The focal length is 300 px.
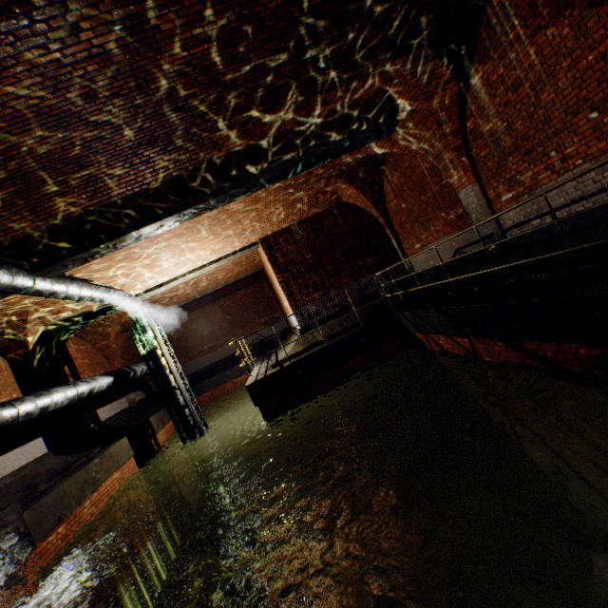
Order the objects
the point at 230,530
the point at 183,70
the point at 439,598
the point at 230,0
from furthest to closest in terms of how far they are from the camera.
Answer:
the point at 230,530 > the point at 439,598 > the point at 183,70 > the point at 230,0

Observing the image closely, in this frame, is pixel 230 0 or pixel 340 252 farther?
pixel 340 252

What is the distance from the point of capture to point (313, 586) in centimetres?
746

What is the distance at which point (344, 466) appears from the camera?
29.9ft

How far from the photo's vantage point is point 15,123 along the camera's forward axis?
11.9ft

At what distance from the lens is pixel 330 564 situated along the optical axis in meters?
7.73

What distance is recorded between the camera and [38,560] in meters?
6.08

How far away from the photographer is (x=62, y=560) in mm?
6527

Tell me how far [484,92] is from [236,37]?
16.7 feet

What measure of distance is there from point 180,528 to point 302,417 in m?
6.79

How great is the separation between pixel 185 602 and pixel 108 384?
22.2 ft

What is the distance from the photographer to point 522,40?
5.09 meters

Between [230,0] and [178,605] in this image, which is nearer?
[230,0]

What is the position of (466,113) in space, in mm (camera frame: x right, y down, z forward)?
(3578, -4183, 6676)

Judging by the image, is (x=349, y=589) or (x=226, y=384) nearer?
(x=349, y=589)

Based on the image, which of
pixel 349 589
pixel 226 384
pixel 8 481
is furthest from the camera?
pixel 226 384

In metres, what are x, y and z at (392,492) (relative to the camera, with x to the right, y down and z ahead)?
(2.56, 5.43, 8.75)

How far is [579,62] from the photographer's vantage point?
14.9 ft

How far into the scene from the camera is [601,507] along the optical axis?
4949 millimetres

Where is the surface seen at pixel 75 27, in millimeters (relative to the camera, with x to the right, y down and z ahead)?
(-2159, -2617, 2873)

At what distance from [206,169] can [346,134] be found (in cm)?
325

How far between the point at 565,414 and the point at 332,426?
5.78m

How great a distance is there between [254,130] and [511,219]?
585cm
